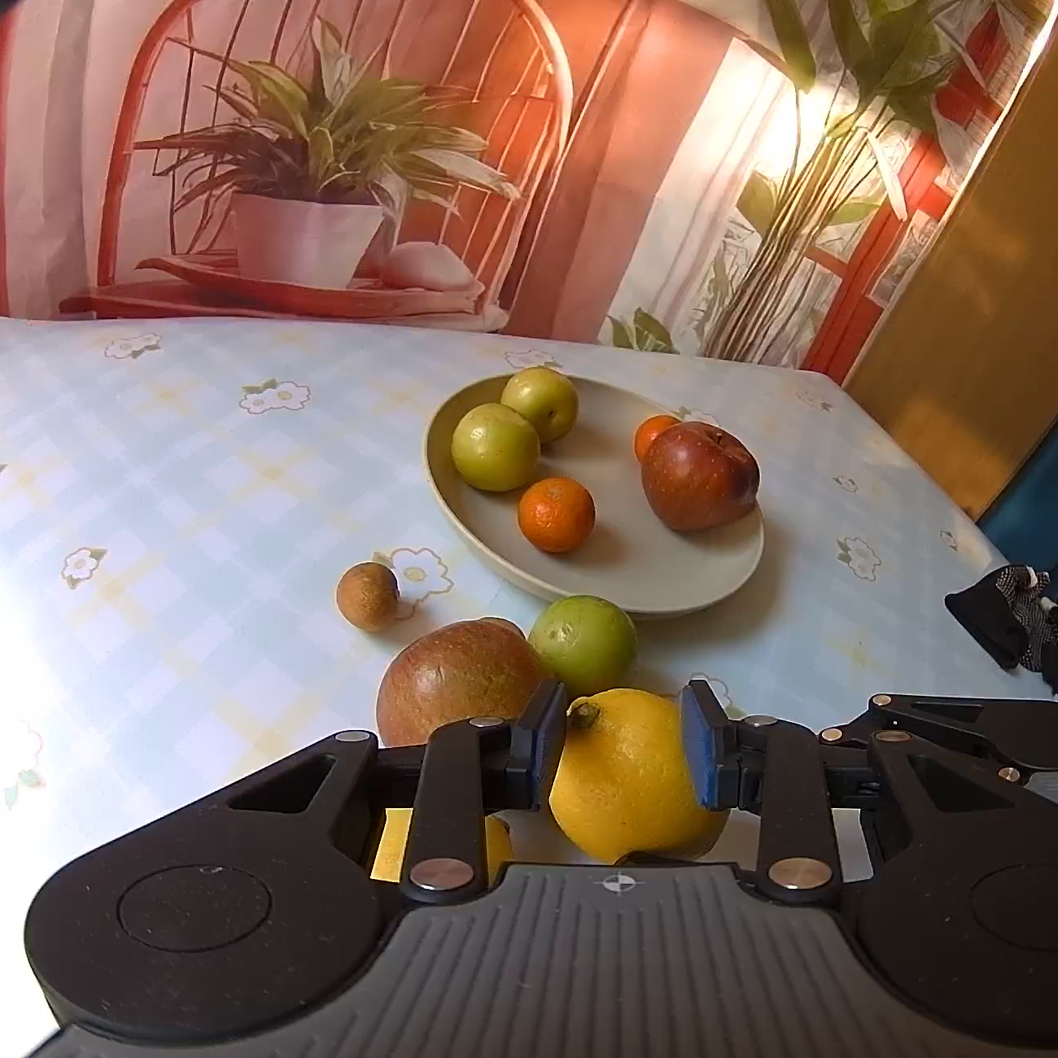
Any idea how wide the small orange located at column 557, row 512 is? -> 4 centimeters
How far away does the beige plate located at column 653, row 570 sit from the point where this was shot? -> 32 centimeters
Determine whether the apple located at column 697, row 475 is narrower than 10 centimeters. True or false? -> true
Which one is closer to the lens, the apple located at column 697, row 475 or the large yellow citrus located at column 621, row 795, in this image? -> the large yellow citrus
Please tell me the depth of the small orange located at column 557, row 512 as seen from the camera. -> 29 centimeters
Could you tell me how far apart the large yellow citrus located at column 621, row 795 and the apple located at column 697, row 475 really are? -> 20 centimeters
